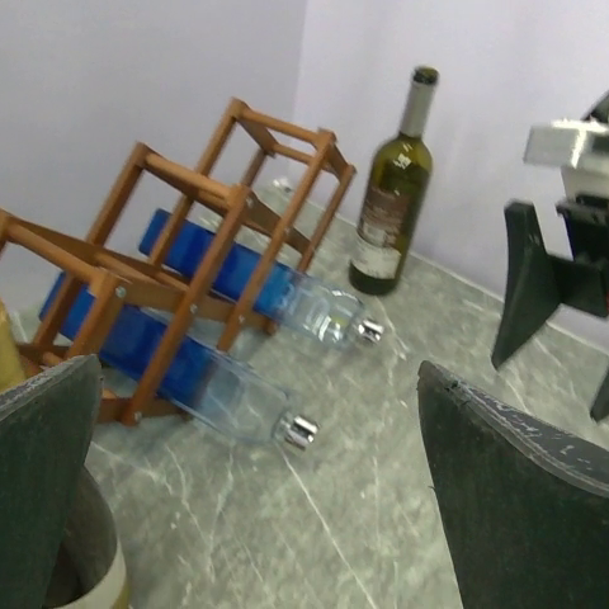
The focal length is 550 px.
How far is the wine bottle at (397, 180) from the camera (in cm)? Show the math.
Physical size ≈ 29.4 cm
Edge pixels: (369, 294), (427, 66)
Apparent size = √((427 − 369)² + (294 − 66)²) = 235 px
Depth = focal length × physical size / apparent size = 550 × 29.4 / 235 = 68.8 cm
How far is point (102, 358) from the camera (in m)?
0.537
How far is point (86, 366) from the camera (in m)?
0.140
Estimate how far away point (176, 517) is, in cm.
49.5
